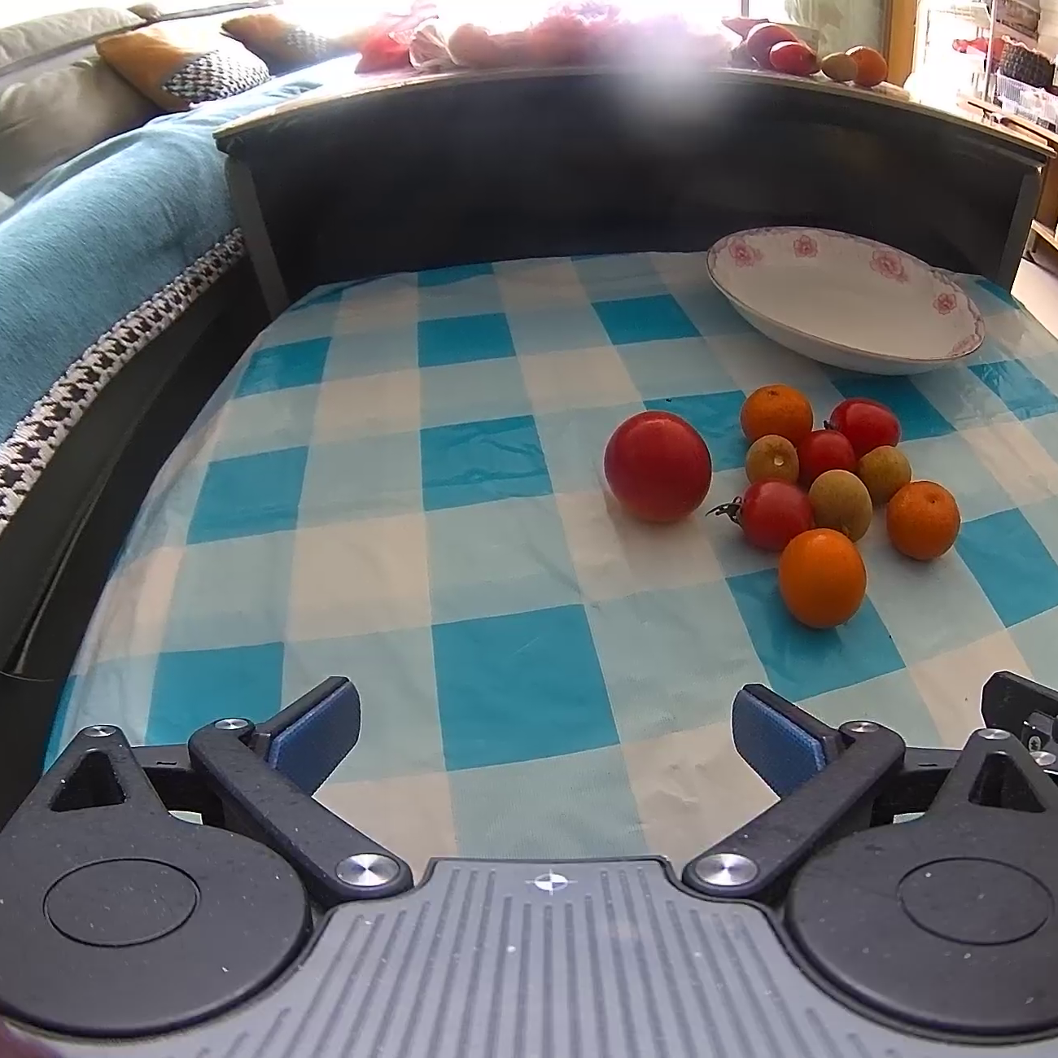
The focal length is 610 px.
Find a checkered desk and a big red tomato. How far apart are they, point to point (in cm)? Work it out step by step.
Checkered desk: pixel (406, 522), depth ≈ 25.0 cm
Big red tomato: pixel (658, 477), depth ≈ 22.5 cm
Difference in the image plane ≈ 10.2 cm
Depth difference = 25.0 − 22.5 = 2.5 cm
Total distance = √(difference in the image plane² + depth difference²) = √(10.2² + 2.5²) = 10.5 cm
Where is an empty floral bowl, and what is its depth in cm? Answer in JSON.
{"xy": [845, 298], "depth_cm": 35.1}
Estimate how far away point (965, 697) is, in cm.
18.1
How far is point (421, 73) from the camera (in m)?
0.359
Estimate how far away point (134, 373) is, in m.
0.311
